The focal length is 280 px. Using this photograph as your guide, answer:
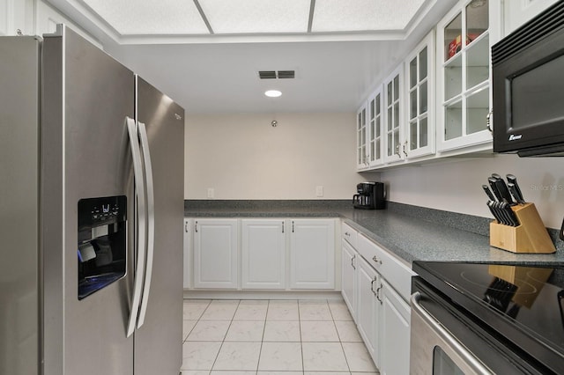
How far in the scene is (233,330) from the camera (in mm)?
2297

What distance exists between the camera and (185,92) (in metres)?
2.64

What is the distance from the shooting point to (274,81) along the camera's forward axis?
2.33m

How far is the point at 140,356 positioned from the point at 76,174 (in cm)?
81

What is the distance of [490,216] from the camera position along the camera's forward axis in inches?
60.4

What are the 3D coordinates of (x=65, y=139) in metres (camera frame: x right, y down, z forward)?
(-0.58, -0.13, 0.75)

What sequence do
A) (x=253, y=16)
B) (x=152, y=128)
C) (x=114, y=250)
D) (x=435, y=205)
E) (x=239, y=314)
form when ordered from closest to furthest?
(x=114, y=250) → (x=152, y=128) → (x=253, y=16) → (x=435, y=205) → (x=239, y=314)

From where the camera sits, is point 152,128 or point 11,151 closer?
point 11,151

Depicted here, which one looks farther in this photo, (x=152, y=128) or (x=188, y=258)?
(x=188, y=258)

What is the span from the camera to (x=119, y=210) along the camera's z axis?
0.97m

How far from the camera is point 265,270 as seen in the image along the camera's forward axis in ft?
9.46

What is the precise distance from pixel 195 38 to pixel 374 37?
109 cm

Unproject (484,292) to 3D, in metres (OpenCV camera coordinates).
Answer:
(0.55, 0.29, 0.76)

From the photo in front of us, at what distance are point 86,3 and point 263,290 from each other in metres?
2.64

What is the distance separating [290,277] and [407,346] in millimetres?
1732

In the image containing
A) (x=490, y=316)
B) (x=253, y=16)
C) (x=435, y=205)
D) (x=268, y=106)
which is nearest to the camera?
(x=490, y=316)

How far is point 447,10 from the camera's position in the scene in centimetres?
141

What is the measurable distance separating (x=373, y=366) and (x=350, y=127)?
8.19 feet

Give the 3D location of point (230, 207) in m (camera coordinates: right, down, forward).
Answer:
(-0.63, 0.24, 3.40)

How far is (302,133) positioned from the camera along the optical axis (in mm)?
3414

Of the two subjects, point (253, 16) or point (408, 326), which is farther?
point (253, 16)

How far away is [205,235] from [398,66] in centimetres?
230

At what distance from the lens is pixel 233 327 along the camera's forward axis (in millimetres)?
2357
